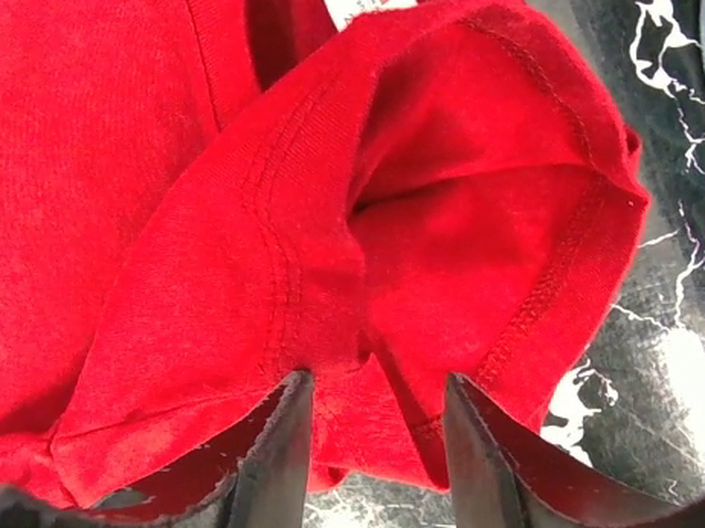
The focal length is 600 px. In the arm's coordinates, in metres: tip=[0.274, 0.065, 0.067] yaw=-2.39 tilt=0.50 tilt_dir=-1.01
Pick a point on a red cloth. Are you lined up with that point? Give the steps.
Red cloth: pixel (171, 196)
Where the gripper would land: (368, 349)
Gap right in the image: about -0.050 m
Gap up in the image: about 0.044 m
Image right, in the arm's axes = (cos(yaw), sin(yaw)) = (cos(-2.39), sin(-2.39)) = (-0.731, -0.683)
Image up, in the arm's axes = (-sin(yaw), cos(yaw)) = (0.683, -0.731)
Move = gap right * image right + gap up * image up = -0.050 * (-0.731, -0.683) + 0.044 * (0.683, -0.731) = (0.067, 0.002) m
Goal = tip + move = (0.274, 0.065) + (0.067, 0.002) = (0.341, 0.067) m
Length of the move = sqrt(0.067^2 + 0.002^2) = 0.067 m
Lined up (within 0.02 m)? 0.067 >= 0.02, so no
